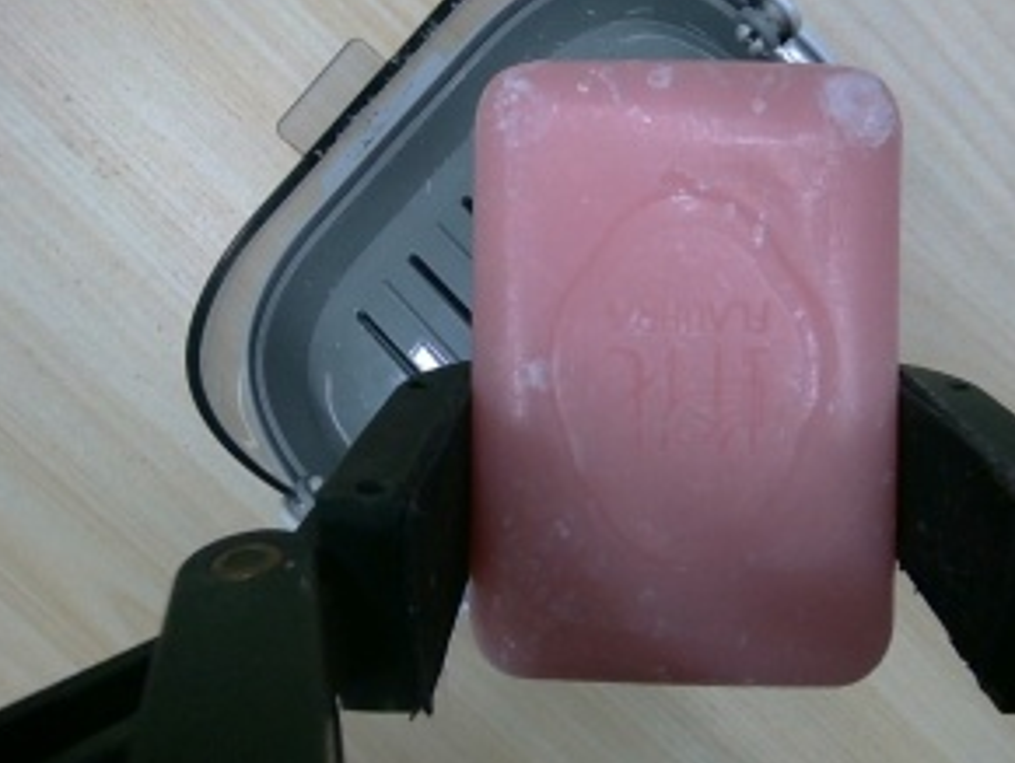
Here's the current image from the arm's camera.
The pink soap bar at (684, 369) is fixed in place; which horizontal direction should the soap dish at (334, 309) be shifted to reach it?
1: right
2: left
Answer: 1
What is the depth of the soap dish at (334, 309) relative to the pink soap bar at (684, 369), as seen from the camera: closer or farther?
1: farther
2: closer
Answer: 1
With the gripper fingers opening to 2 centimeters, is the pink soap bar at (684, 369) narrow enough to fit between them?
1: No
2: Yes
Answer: 1
